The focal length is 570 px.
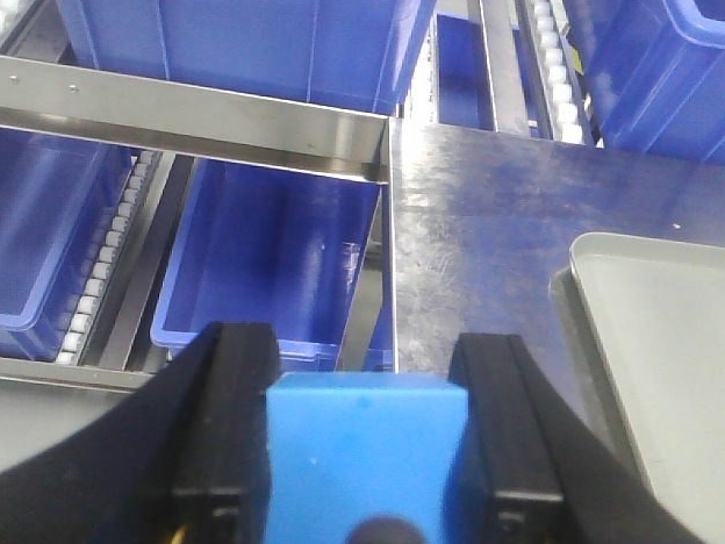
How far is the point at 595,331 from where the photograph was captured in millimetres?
391

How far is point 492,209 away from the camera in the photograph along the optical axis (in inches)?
18.71

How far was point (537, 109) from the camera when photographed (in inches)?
26.26

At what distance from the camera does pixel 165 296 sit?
2.651 feet

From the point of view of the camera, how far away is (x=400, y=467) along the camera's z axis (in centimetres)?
9.5

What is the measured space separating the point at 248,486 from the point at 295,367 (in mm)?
779

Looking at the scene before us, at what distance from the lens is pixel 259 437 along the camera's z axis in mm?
88

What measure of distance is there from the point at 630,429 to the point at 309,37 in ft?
1.270

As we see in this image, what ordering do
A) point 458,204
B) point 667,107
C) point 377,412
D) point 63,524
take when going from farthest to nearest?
point 667,107
point 458,204
point 377,412
point 63,524

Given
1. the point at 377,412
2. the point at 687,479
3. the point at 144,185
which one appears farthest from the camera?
the point at 144,185

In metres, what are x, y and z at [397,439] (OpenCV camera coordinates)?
(0.006, 0.027, 0.095)

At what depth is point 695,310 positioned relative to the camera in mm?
432

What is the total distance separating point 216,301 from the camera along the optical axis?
990mm

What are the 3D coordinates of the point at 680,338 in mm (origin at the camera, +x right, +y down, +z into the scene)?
(219, 46, 410)

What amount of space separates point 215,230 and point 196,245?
13.6 cm

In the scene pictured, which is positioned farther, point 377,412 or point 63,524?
point 377,412

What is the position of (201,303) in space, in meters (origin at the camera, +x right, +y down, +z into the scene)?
(-0.274, 0.054, 0.983)

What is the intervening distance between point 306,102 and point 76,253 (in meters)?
0.555

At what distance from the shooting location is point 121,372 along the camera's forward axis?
93.0 cm

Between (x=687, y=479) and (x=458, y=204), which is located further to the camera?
(x=458, y=204)

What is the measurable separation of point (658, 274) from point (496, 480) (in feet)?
1.392

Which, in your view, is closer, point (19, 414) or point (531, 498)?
point (531, 498)

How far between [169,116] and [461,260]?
334mm
